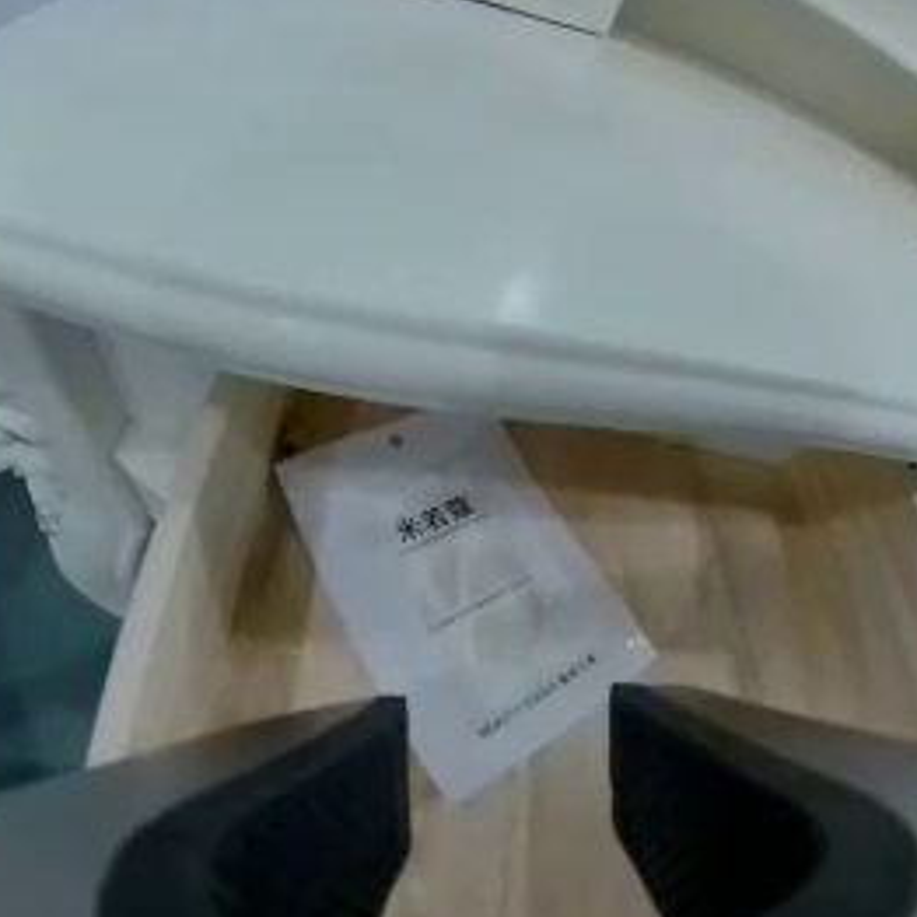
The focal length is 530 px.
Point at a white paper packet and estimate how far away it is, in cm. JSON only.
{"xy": [460, 586], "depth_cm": 21.7}
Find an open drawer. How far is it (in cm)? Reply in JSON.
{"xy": [792, 558], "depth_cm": 27.7}
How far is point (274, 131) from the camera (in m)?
0.14
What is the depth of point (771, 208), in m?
0.21
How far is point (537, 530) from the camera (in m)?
0.24
